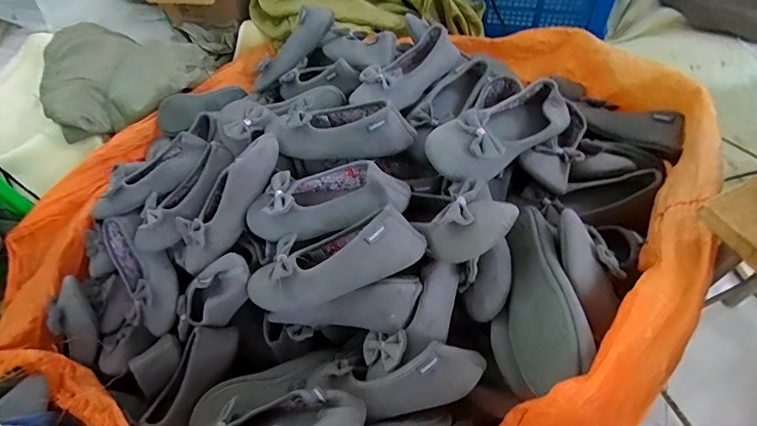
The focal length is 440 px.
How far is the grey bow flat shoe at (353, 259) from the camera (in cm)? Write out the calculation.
Edges: (253, 302), (414, 228)
True size parallel to the image plane ~ 22.7 cm
Size in pixels = sqrt((414 - 253)**2 + (302 - 228)**2) = 177 px
Distance = focal length * true size / size in pixels = 440 * 22.7 / 177 = 56.4 cm
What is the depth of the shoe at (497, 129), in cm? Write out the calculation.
Edges: (436, 170), (563, 97)
True size parallel to the image plane ~ 19.9 cm
Size in pixels = sqrt((563 - 436)**2 + (170 - 97)**2) = 146 px
Distance = focal length * true size / size in pixels = 440 * 19.9 / 146 = 60.0 cm
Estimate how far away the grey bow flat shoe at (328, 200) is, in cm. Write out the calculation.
Edges: (246, 212), (411, 190)
True size parallel to the image plane ~ 22.8 cm
Size in pixels = sqrt((411 - 246)**2 + (212 - 190)**2) = 166 px
Distance = focal length * true size / size in pixels = 440 * 22.8 / 166 = 60.4 cm
